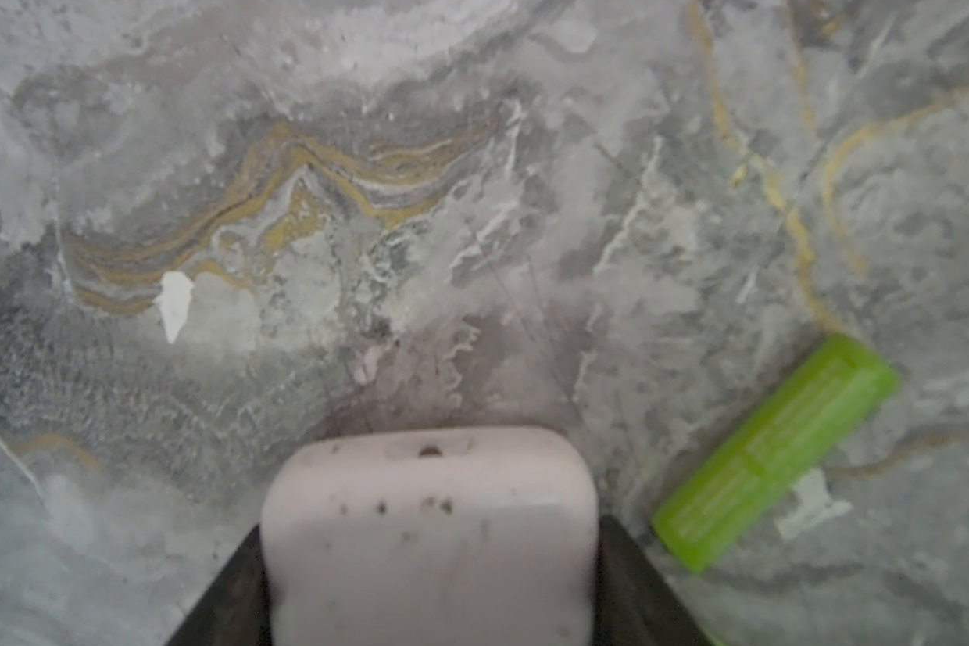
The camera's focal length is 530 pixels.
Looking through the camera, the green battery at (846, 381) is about 7.9 cm away.
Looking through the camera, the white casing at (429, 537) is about 7.7 cm away.
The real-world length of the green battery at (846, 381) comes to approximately 4.3 cm.
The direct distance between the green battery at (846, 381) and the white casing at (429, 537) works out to 6.7 cm.
